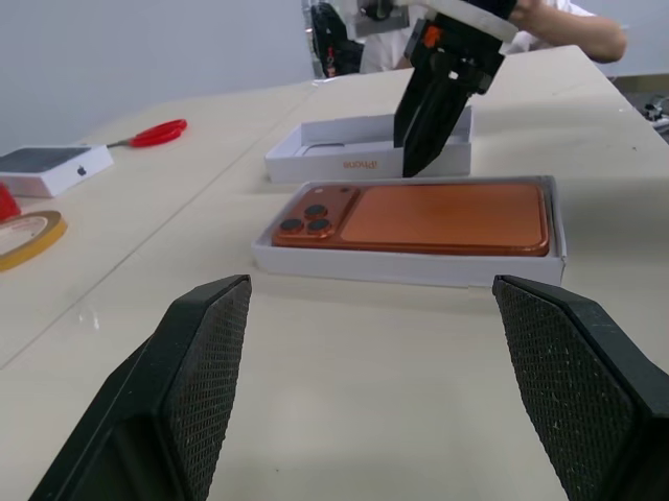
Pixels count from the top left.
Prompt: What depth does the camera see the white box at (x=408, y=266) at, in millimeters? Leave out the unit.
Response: 222

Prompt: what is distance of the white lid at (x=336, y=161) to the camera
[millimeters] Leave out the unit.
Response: 345

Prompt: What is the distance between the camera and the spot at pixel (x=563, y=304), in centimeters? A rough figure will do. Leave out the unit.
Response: 8

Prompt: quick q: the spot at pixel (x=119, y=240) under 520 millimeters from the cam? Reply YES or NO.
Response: YES.

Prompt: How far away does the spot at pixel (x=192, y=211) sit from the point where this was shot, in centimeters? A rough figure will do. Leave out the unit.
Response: 36

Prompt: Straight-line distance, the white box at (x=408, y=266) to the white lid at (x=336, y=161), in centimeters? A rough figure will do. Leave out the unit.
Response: 15

